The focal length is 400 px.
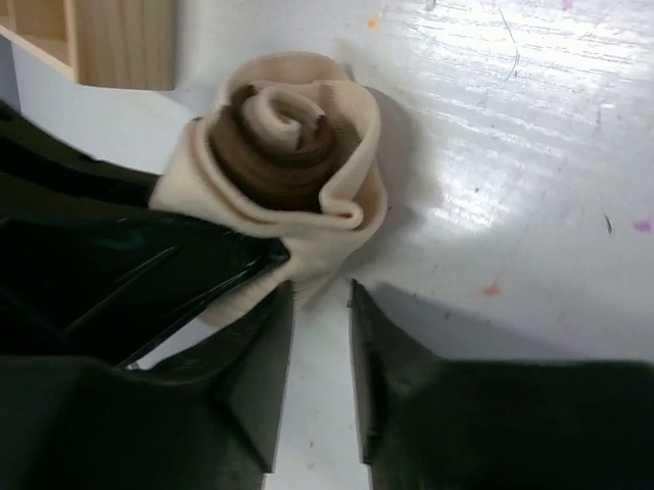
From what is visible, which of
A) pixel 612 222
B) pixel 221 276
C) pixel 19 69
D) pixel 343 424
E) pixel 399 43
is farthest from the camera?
pixel 19 69

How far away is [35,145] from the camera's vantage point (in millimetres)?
148

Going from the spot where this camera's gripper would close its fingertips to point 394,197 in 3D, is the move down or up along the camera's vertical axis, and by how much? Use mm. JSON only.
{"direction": "up", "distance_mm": 34}

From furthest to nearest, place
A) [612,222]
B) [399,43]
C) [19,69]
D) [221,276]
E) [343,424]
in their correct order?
1. [19,69]
2. [343,424]
3. [221,276]
4. [399,43]
5. [612,222]

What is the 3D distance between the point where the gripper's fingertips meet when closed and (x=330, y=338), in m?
0.04

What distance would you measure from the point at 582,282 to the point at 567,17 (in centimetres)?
6.4

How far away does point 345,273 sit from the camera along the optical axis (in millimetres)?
161

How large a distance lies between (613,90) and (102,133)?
1.128ft

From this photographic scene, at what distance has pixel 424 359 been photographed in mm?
78

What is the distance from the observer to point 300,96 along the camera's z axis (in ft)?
0.41

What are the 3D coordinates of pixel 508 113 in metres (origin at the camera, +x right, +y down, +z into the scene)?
(0.046, -0.035, 0.107)

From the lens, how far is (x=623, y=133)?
0.09 meters

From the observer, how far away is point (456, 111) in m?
0.12

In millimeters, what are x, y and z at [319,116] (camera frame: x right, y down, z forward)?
(-5, -40, 126)

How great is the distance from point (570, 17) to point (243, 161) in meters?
0.09

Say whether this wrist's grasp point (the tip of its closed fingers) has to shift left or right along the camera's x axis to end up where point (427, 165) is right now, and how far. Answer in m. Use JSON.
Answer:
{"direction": "right", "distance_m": 0.034}

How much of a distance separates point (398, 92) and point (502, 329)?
0.08 m

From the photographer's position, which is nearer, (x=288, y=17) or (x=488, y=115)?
(x=488, y=115)

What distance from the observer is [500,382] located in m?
0.03

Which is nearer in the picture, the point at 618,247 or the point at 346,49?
the point at 618,247

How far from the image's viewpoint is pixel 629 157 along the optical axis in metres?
0.09

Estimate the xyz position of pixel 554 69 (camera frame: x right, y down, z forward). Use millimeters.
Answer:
(54, -42, 97)

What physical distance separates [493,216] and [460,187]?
0.01 metres

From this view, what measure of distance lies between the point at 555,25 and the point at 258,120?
3.14 inches

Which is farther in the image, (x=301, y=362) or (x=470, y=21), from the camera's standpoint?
(x=301, y=362)

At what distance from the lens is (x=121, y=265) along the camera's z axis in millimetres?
137

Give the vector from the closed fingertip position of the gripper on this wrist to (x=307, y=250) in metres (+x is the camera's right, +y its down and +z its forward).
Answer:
(-0.004, -0.016, -0.014)
